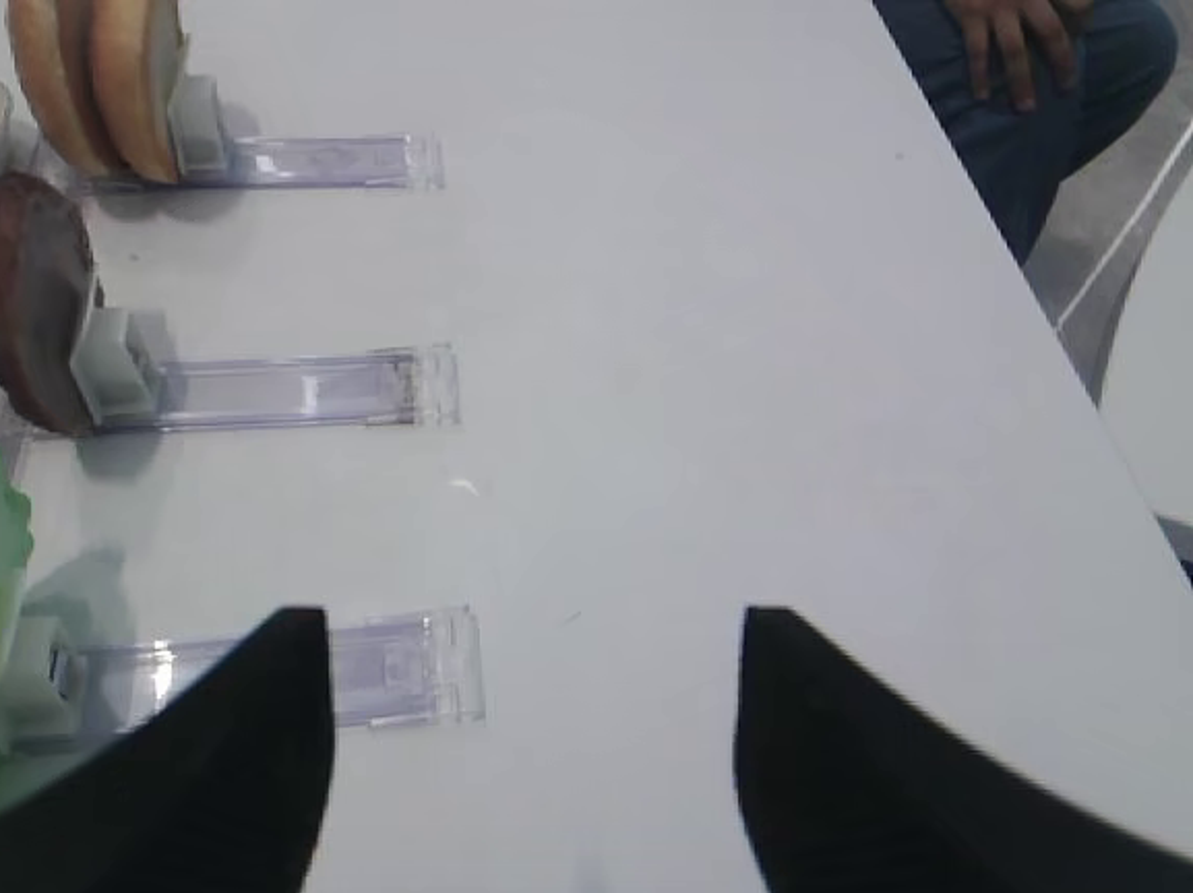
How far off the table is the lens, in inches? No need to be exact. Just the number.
13

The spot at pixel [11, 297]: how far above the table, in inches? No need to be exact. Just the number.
3

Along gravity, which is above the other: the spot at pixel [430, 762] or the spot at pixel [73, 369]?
spot at pixel [73, 369]

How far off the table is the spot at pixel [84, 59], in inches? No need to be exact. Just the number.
3

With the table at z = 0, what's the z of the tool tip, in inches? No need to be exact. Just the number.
8

